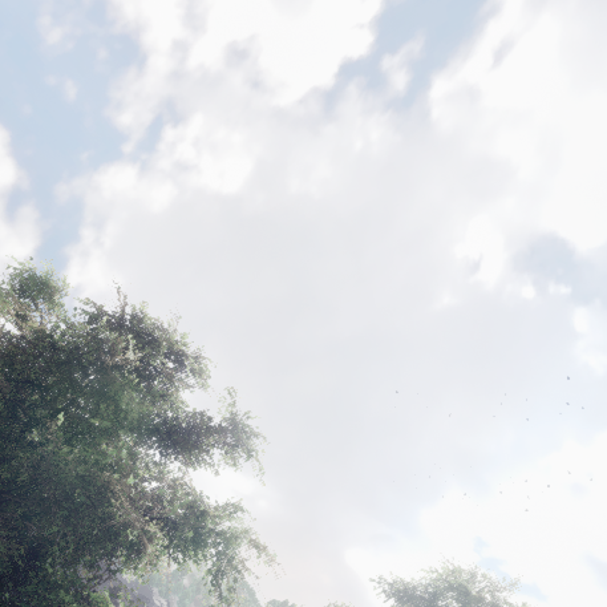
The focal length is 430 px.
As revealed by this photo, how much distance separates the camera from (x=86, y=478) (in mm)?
4746

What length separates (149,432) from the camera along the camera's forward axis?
21.8 feet

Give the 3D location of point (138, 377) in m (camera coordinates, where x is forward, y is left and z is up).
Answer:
(6.94, 2.85, -1.35)

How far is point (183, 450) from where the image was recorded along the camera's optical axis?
25.7 ft

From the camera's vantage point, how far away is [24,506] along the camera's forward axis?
14.9ft

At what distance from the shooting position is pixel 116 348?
19.5ft

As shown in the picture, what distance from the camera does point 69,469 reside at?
431 cm

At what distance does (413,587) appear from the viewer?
793cm

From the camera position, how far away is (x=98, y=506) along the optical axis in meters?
4.59

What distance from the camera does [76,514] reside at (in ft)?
14.7

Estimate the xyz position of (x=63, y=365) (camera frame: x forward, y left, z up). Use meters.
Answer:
(6.32, 3.84, -1.05)

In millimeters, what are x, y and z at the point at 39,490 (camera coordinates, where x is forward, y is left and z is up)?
(4670, 3242, -2330)
